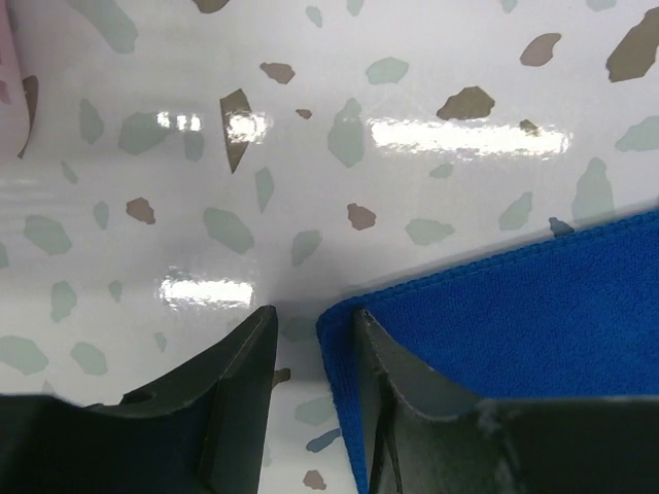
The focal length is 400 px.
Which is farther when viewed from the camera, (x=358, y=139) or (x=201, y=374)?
(x=358, y=139)

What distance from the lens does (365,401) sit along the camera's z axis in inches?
4.51

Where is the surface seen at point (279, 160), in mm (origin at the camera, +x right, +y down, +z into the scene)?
(-20, -31, 139)

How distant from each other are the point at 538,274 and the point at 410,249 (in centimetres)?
4.7

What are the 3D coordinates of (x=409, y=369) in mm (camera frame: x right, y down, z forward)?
(16, 27, 89)

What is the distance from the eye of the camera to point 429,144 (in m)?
0.14

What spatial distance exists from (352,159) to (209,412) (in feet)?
0.32

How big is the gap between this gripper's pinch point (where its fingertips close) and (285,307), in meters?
0.01

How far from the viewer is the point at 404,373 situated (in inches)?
3.42

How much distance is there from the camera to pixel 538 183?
0.465 ft

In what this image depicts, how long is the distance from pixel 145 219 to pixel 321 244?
6.4 centimetres

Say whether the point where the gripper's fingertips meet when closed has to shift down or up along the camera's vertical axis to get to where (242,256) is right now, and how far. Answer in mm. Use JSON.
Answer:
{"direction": "up", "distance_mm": 22}

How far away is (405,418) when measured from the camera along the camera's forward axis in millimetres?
60

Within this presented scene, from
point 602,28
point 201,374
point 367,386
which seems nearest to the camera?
point 201,374

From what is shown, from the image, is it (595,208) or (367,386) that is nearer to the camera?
(367,386)

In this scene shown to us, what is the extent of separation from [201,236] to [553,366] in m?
0.14

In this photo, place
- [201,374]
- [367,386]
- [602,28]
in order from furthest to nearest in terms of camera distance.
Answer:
[602,28] → [367,386] → [201,374]

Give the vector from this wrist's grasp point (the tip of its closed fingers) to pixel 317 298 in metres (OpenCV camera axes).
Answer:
(0.001, -0.006, 0.002)

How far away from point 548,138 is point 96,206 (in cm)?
16.1

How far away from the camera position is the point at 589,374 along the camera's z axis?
153mm

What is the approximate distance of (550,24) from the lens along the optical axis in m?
0.13

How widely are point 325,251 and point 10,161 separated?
115 millimetres

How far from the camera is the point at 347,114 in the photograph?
0.447ft

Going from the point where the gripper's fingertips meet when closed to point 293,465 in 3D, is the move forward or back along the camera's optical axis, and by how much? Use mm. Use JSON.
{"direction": "forward", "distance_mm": 18}

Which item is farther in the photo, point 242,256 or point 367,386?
point 242,256

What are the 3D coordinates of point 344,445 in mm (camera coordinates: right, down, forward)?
(3, 80, 165)

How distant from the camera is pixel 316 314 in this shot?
152mm
